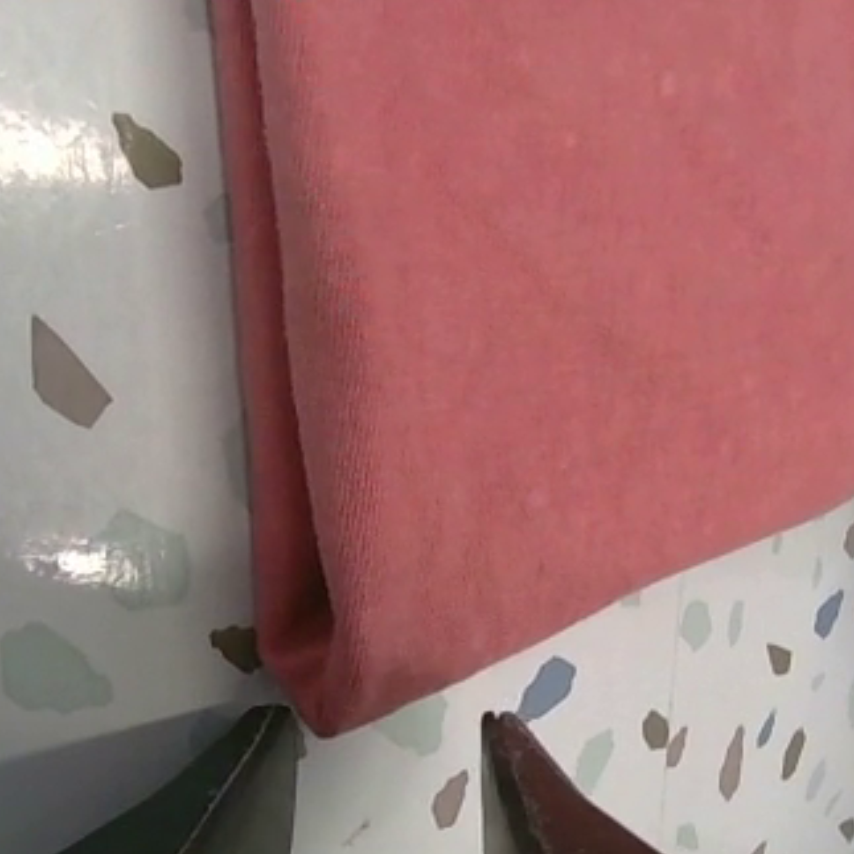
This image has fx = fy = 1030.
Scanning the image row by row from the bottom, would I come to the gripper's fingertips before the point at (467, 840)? No.
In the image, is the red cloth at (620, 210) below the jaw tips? No.
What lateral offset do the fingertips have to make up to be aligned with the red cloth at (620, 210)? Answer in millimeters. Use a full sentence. Taken left-right from the claw, the red cloth at (620, 210) is located 36 mm to the right.
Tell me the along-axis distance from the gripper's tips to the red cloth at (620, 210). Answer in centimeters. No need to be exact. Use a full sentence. Projected onto the approach axis, the distance from the fingertips to the red cloth at (620, 210) comes to 6 cm.
